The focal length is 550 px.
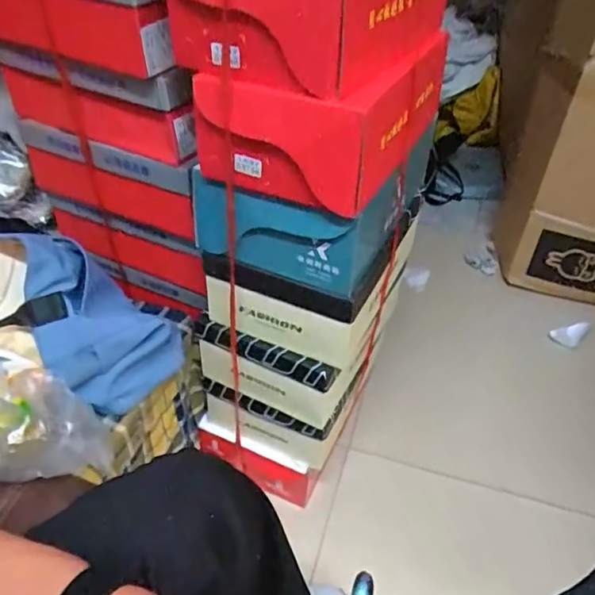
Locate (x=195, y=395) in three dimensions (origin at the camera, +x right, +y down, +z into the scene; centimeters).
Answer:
(-16.3, 15.7, 87.3)

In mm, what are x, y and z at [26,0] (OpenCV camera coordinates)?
(-321, -352, 646)

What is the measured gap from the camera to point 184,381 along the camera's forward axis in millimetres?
804

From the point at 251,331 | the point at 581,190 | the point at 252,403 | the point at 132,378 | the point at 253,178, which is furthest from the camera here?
the point at 581,190

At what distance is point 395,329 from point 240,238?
841mm

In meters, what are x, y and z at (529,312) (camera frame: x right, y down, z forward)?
(0.560, 0.035, 1.317)

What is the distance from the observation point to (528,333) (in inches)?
51.28

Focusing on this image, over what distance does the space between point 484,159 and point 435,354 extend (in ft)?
2.434

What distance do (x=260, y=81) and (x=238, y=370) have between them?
421 mm

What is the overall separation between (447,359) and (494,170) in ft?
2.299

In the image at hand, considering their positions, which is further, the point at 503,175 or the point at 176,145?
the point at 503,175

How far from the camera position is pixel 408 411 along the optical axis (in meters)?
1.324

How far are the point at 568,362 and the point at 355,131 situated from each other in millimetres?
970

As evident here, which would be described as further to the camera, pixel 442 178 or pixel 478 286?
pixel 442 178

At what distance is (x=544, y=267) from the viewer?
4.333 ft

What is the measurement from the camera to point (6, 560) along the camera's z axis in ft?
0.906

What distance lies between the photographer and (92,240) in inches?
34.29

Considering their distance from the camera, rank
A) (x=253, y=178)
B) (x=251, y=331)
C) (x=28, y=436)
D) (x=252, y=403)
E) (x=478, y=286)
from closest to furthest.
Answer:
(x=28, y=436) → (x=253, y=178) → (x=251, y=331) → (x=252, y=403) → (x=478, y=286)

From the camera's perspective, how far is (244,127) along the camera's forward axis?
1.810 feet

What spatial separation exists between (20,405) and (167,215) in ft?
1.048

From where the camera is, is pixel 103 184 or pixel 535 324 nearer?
pixel 103 184

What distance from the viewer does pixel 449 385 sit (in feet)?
4.390

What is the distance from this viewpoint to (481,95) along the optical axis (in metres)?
1.806
